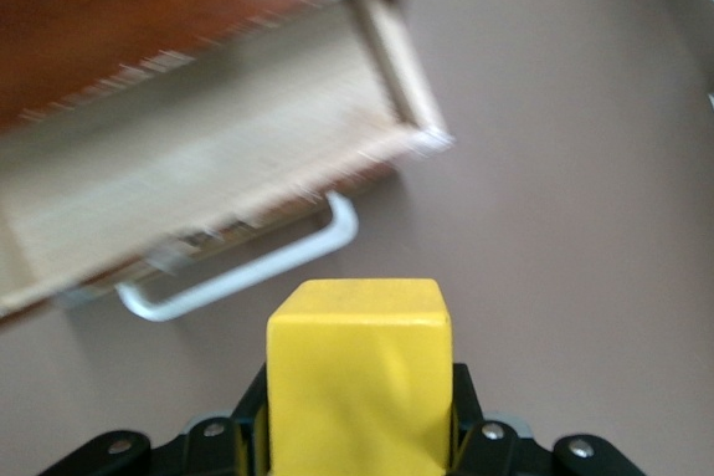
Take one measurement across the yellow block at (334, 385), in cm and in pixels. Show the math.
Actual size ≈ 5.1 cm
Endpoints: (268, 385), (451, 385)
Size in pixels = 451 - 268 = 183 px
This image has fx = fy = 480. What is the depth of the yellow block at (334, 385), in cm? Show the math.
Depth = focal length · actual size / size in pixels = 480 · 5.1 / 183 = 13.4 cm
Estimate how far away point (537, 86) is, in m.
0.508
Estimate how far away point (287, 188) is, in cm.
33.1
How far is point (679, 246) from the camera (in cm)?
52.0
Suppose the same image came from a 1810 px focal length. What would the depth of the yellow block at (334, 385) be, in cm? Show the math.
Depth = focal length · actual size / size in pixels = 1810 · 5.1 / 183 = 50.4 cm
